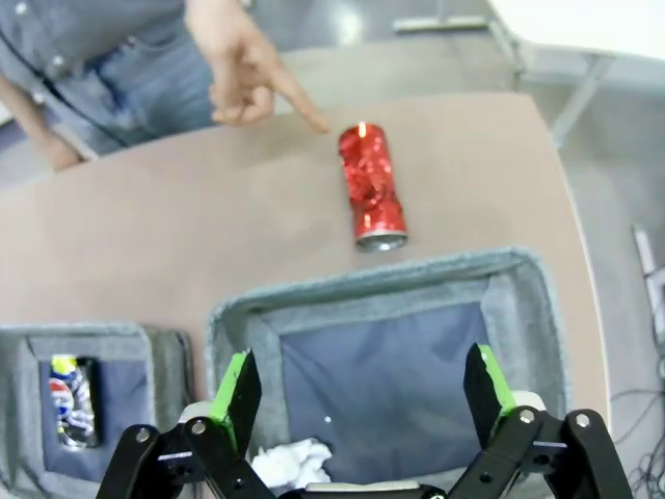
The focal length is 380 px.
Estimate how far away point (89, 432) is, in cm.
32.6
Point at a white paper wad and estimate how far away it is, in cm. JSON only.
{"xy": [292, 462], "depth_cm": 30.3}
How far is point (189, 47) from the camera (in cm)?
46.3
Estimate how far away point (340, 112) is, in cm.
44.7
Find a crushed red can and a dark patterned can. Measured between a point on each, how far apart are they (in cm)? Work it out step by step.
Crushed red can: pixel (371, 187), depth ~ 36.1 cm
Dark patterned can: pixel (72, 399), depth ~ 32.6 cm
Offset in the image plane ~ 38.9 cm
Depth offset = 36.1 - 32.6 = 3.5 cm
Total distance = sqrt(offset in the image plane**2 + depth offset**2) = sqrt(38.9**2 + 3.5**2) = 39.1 cm
